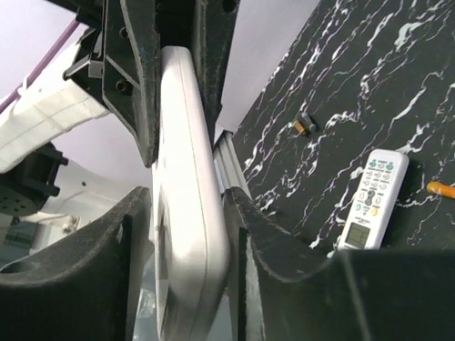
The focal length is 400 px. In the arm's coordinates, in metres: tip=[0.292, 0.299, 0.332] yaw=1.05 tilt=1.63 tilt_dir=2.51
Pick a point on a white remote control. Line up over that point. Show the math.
White remote control: pixel (385, 168)
Where the gripper would land: (184, 194)
Error right in the image ≈ -0.067 m, ignoring height (the point only appears right of the landing spot because of the viewpoint)
Error up in the image ≈ 0.207 m
Image right, in the arm's axes = (cos(yaw), sin(yaw)) = (cos(1.05), sin(1.05)) = (0.498, 0.867)
Image up, in the arm's axes = (-sin(yaw), cos(yaw)) = (-0.867, 0.498)
Move = error right × image right + error up × image up = -0.067 × (0.498, 0.867) + 0.207 × (-0.867, 0.498) = (-0.213, 0.045) m
New position = tip + move = (0.292, 0.299) + (-0.213, 0.045) = (0.079, 0.344) m
Length of the move = √((-0.213)² + 0.045²) = 0.218 m
Already lined up (within 0.02 m)? 0.218 ≥ 0.02, so no
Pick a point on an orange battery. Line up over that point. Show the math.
Orange battery: pixel (436, 188)
Where the gripper would land: (184, 194)
Error right in the image ≈ -0.035 m, ignoring height (the point only appears right of the landing spot because of the viewpoint)
Error up in the image ≈ 0.160 m
Image right, in the arm's axes = (cos(yaw), sin(yaw)) = (cos(1.05), sin(1.05)) = (0.498, 0.867)
Image up, in the arm's axes = (-sin(yaw), cos(yaw)) = (-0.867, 0.498)
Move = error right × image right + error up × image up = -0.035 × (0.498, 0.867) + 0.160 × (-0.867, 0.498) = (-0.156, 0.049) m
New position = tip + move = (0.292, 0.299) + (-0.156, 0.049) = (0.136, 0.348) m
Length of the move = √((-0.156)² + 0.049²) = 0.164 m
Already lined up (within 0.02 m)? 0.164 ≥ 0.02, so no
